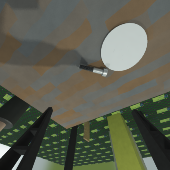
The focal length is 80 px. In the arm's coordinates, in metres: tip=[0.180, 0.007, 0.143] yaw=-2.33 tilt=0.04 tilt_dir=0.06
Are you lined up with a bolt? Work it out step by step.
Bolt: at (94, 70)
Where the gripper would land: (90, 70)
Gap right in the picture: about 0.008 m
Gap up in the picture: about 0.008 m
Picture right, in the arm's axes = (cos(yaw), sin(yaw)) = (cos(-2.33), sin(-2.33)) = (-0.688, -0.725)
Picture up, in the arm's axes = (-sin(yaw), cos(yaw)) = (0.725, -0.688)
Move = gap right * picture right + gap up * picture up = 0.008 * (-0.688, -0.725) + 0.008 * (0.725, -0.688) = (0.000, -0.011) m
New position = tip + move = (0.180, 0.007) + (0.000, -0.011) = (0.180, -0.004) m
Distance to move = sqrt(0.000^2 + (-0.011)^2) = 0.011 m
Lined up (within 0.02 m)? 0.011 < 0.02, so yes
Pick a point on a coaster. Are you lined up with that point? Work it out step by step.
Coaster: at (124, 46)
Where the gripper would land: (90, 70)
Gap right in the picture: about 0.063 m
Gap up in the picture: about 0.056 m
Picture right, in the arm's axes = (cos(yaw), sin(yaw)) = (cos(-2.33), sin(-2.33)) = (-0.688, -0.725)
Picture up, in the arm's axes = (-sin(yaw), cos(yaw)) = (0.725, -0.688)
Move = gap right * picture right + gap up * picture up = 0.063 * (-0.688, -0.725) + 0.056 * (0.725, -0.688) = (-0.003, -0.084) m
New position = tip + move = (0.180, 0.007) + (-0.003, -0.084) = (0.177, -0.077) m
Distance to move = sqrt((-0.003)^2 + (-0.084)^2) = 0.084 m
Lined up (within 0.02 m)? 0.084 >= 0.02, so no
